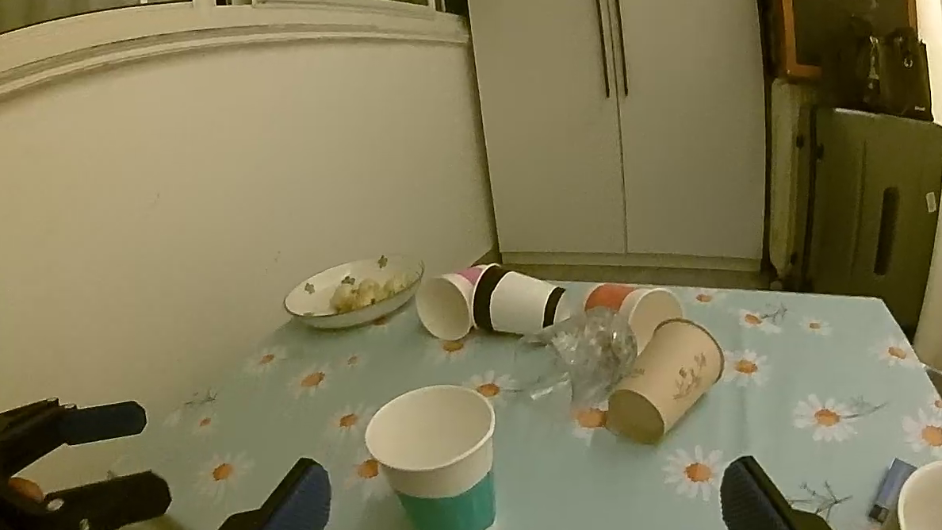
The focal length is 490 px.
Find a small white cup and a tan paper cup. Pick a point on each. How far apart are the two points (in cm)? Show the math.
Small white cup: at (429, 439), depth ≈ 28.9 cm
Tan paper cup: at (679, 363), depth ≈ 35.2 cm
Difference in the image plane ≈ 18.0 cm
Depth difference = 35.2 − 28.9 = 6.3 cm
Straight-line distance = √(difference in the image plane² + depth difference²) = √(18.0² + 6.3²) = 19.1 cm
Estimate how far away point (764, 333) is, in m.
0.471
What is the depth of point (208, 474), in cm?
36.5
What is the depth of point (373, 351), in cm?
53.6
